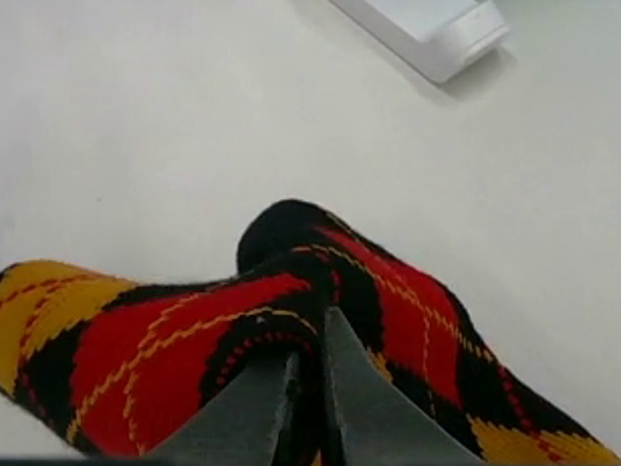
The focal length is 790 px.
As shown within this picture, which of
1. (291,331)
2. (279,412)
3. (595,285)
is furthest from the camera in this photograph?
(595,285)

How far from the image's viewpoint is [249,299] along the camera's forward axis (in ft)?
0.457

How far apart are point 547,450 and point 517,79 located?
16.8 cm

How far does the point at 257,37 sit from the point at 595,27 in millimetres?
147

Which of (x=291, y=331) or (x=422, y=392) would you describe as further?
(x=422, y=392)

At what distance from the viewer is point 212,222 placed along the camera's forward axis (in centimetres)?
30.2

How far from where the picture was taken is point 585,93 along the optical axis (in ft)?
0.919

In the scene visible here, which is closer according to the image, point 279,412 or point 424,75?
point 279,412

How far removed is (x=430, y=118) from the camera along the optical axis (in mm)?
298

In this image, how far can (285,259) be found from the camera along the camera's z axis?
15.8 cm

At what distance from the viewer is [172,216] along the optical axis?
0.311 meters

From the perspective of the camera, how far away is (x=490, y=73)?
0.987 feet

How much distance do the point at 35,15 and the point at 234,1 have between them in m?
0.125

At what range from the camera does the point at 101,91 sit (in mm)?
374

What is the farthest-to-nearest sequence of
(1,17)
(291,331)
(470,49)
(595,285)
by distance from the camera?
(1,17) > (470,49) > (595,285) > (291,331)

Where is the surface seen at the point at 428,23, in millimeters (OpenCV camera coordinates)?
(45, -80, 300)

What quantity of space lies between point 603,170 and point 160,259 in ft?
0.530

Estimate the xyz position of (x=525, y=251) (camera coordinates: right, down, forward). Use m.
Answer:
(0.068, 0.006, 0.251)

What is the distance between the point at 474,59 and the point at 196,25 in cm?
15.1

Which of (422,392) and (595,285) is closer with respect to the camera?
(422,392)

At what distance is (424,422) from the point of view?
9.3 cm

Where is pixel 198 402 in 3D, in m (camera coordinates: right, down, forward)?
(-0.018, 0.027, 0.126)

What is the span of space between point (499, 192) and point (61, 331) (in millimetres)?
159
